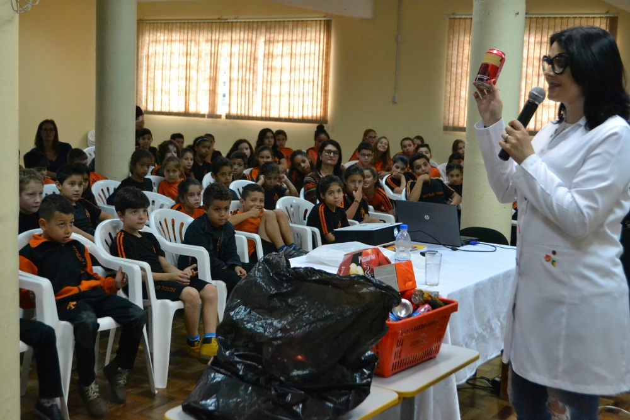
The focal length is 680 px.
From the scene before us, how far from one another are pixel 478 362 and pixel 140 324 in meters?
1.60

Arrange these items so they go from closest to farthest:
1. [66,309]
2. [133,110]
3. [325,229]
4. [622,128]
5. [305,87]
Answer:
[622,128]
[66,309]
[325,229]
[133,110]
[305,87]

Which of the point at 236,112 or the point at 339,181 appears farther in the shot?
the point at 236,112

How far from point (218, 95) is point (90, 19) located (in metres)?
2.49

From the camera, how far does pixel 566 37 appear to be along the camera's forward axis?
1750 mm

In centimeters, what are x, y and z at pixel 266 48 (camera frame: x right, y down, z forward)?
(-79, -262, 1109)

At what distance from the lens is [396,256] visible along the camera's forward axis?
3127mm

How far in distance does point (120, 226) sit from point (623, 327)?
294 cm

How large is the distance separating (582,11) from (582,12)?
0.03 m

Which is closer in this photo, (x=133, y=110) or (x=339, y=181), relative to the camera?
(x=339, y=181)

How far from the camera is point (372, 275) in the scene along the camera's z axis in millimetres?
2133

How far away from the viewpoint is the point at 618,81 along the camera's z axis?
174 cm

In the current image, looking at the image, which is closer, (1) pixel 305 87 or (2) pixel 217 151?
(2) pixel 217 151

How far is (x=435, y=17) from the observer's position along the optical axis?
10070 mm

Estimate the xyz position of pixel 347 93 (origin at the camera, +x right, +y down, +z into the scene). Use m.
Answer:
(0.51, -1.83, 10.73)

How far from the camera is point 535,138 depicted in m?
1.99

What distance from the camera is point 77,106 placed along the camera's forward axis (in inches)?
452

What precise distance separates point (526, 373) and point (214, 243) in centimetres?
260

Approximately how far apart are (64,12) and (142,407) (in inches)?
370

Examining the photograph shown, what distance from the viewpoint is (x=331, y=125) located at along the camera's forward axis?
10.9m

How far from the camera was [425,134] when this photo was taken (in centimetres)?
1026

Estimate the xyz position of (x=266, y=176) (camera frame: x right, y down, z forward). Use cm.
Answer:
(-42, -29, 592)

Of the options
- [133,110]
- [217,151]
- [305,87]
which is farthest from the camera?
[305,87]
